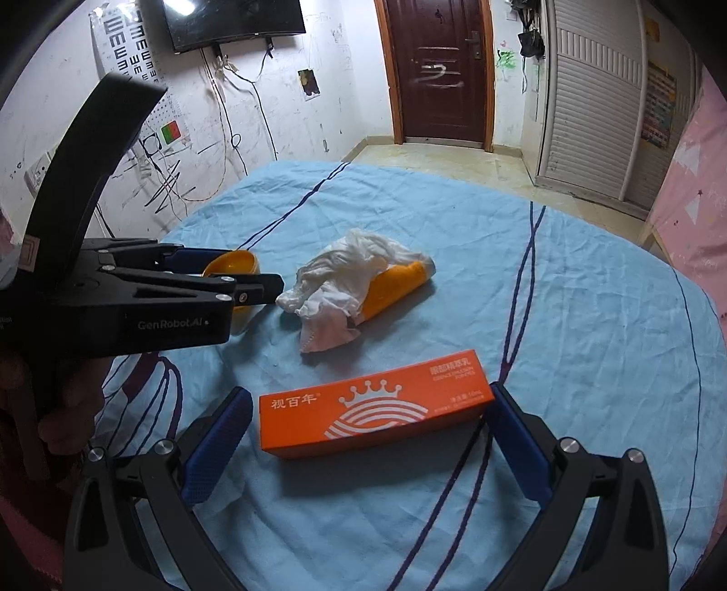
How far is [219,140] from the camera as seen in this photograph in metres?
0.88

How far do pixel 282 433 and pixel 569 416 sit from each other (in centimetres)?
13.0

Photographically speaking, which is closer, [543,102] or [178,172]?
[178,172]

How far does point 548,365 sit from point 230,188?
1.181ft

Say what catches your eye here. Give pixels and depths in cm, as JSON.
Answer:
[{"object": "orange carton", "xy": [375, 409], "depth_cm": 9.7}, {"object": "orange tube", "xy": [395, 287], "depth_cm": 14.8}]

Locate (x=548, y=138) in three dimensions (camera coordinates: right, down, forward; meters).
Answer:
(1.209, -1.133, 1.275)

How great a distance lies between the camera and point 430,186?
23.1 centimetres

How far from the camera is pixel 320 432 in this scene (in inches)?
3.71

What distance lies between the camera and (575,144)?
47.53 inches

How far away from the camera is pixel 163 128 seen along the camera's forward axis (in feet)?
2.04

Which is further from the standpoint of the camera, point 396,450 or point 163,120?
point 163,120

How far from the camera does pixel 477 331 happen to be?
0.14 m

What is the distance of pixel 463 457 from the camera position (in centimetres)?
10.1

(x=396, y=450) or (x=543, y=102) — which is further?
(x=543, y=102)

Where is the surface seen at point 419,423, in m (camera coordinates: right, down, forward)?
(0.020, 0.041, 0.094)

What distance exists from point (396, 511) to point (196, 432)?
81 millimetres

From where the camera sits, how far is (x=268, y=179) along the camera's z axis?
281 millimetres

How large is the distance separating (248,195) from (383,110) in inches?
96.11
